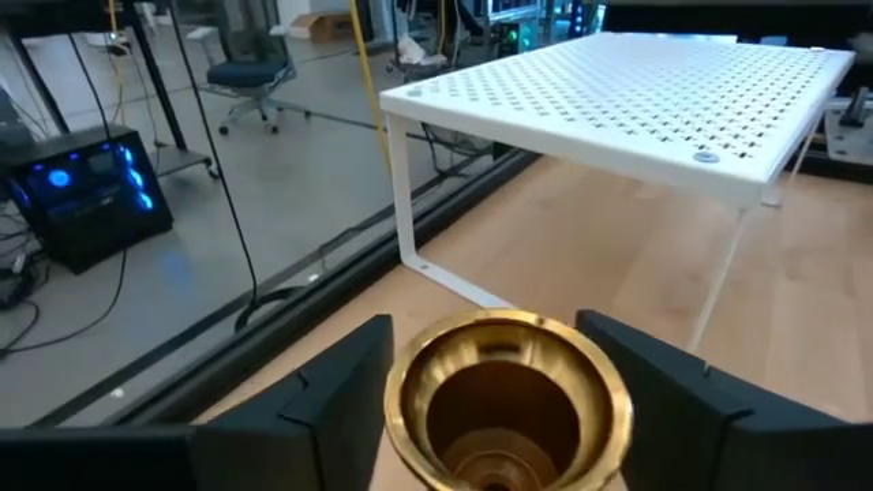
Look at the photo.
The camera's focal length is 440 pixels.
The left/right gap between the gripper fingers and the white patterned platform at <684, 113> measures 11.7 cm right.
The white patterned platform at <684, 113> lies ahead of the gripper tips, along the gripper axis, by 14.3 cm.
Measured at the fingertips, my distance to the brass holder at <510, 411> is 2.3 cm.
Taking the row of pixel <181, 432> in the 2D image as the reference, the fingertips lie above it.
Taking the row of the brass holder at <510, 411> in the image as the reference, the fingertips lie above it.
